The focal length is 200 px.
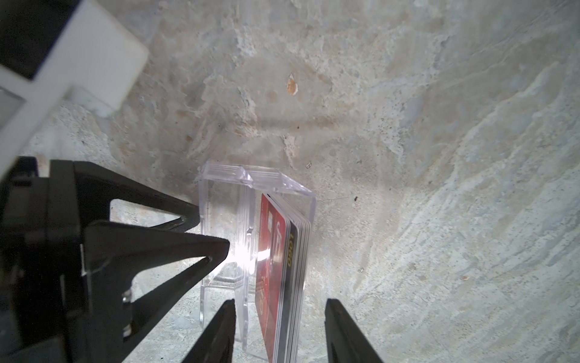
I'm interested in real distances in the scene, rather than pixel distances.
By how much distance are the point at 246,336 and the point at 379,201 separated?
0.556ft

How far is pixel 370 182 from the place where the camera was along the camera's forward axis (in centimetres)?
15.9

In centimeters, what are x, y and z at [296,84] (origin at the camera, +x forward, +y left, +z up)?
(14.8, -1.2, 7.6)

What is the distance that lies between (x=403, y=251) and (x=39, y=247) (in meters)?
0.217

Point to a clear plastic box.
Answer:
(237, 189)

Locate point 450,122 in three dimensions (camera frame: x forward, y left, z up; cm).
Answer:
(14.6, -12.3, 4.9)

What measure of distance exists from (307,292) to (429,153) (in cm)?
14.4

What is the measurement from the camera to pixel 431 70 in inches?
5.51

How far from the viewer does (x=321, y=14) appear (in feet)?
0.451

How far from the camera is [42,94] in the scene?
63 millimetres

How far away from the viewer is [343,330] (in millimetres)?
70

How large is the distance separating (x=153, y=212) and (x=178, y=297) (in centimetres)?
8.9

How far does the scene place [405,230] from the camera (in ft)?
0.544

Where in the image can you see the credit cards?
[282, 251]

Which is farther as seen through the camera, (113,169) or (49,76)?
(113,169)

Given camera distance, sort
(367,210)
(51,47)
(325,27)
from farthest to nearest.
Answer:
(367,210), (325,27), (51,47)

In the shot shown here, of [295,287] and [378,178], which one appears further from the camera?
[378,178]

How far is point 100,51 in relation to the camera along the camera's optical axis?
0.068m

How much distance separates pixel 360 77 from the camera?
14.4cm
